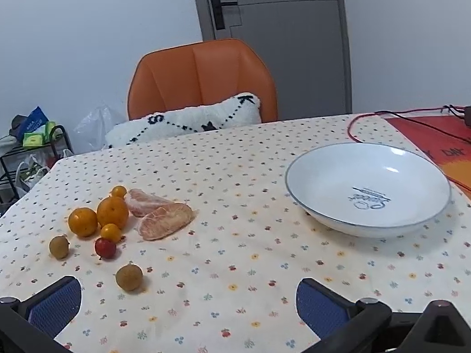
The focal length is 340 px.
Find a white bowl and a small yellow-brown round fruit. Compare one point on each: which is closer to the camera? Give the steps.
White bowl: at (361, 189), depth ~ 39.1 cm
Small yellow-brown round fruit: at (128, 277), depth ~ 32.1 cm
Depths: 32.1 < 39.1
Closer: small yellow-brown round fruit
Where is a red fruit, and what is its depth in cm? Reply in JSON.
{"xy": [106, 248], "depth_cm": 37.2}
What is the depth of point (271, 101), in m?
0.993
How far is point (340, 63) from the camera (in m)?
1.800
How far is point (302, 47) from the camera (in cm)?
177.9
